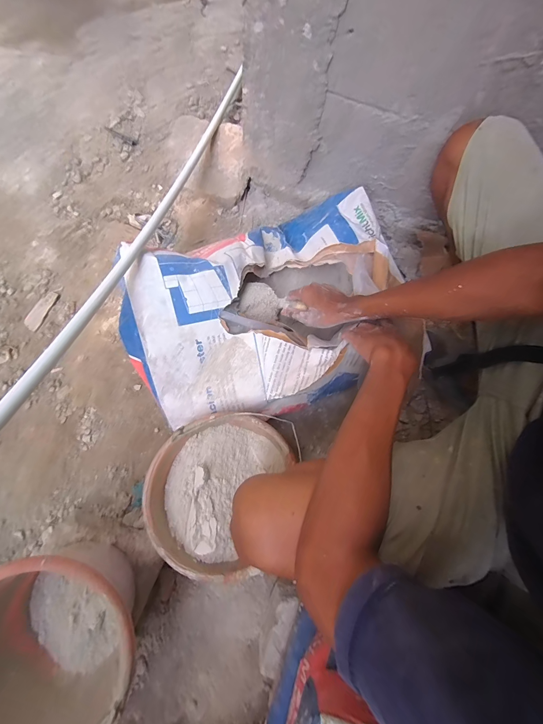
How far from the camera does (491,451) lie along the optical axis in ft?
1.35

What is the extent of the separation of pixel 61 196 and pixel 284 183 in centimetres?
58.0

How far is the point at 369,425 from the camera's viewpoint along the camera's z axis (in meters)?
0.32

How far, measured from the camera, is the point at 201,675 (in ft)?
1.75

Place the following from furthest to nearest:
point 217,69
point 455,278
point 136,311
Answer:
point 217,69, point 136,311, point 455,278

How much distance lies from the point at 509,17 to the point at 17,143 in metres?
1.08

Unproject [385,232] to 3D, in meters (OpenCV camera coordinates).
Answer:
(0.292, -0.332, 0.756)

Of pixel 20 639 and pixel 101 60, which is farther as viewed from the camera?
pixel 101 60

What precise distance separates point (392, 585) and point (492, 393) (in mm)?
374

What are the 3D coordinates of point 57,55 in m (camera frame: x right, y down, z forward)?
(-0.646, -0.924, 0.892)

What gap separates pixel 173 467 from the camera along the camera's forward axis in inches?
20.47

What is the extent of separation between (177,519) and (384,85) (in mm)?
791

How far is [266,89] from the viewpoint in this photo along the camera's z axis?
21.38 inches

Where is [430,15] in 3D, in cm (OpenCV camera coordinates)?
(21.6, -47.0, 40.1)

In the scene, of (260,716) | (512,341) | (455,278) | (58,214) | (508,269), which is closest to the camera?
(508,269)

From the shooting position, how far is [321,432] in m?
0.68

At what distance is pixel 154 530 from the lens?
44.3 centimetres

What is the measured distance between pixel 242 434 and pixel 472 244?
1.549 feet

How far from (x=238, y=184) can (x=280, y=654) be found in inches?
37.65

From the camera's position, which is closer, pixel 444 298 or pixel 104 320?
pixel 444 298

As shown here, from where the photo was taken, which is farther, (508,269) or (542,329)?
(542,329)

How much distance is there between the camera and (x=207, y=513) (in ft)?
1.47

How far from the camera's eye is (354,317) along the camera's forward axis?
514 millimetres
